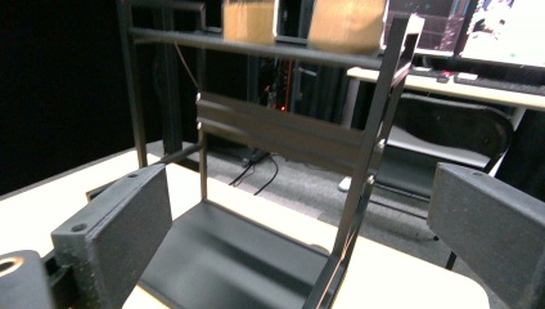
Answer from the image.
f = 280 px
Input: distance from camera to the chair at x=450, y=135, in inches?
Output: 39.0 inches.
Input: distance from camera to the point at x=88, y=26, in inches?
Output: 52.2 inches.
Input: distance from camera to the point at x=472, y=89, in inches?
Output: 57.0 inches.
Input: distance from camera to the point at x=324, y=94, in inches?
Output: 85.9 inches.
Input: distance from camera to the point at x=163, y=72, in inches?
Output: 57.4 inches.
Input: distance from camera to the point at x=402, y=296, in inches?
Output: 13.1 inches.
